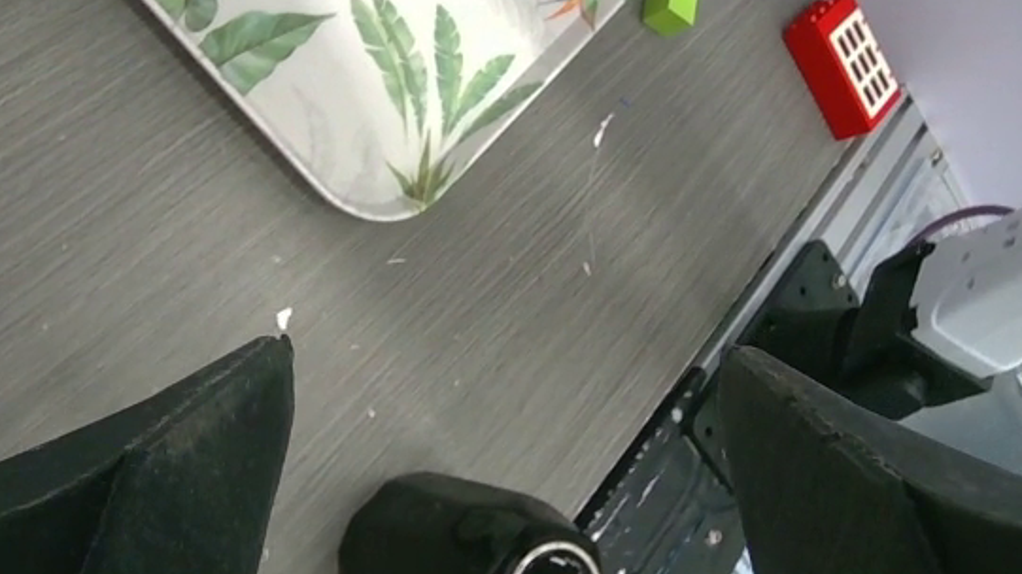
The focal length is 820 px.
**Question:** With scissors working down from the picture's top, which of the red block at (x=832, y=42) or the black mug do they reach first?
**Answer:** The red block

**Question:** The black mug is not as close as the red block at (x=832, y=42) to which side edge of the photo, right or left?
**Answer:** Right

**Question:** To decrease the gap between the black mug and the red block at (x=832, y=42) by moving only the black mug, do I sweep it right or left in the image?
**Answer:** Right

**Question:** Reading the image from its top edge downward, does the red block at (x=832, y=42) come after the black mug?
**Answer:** No

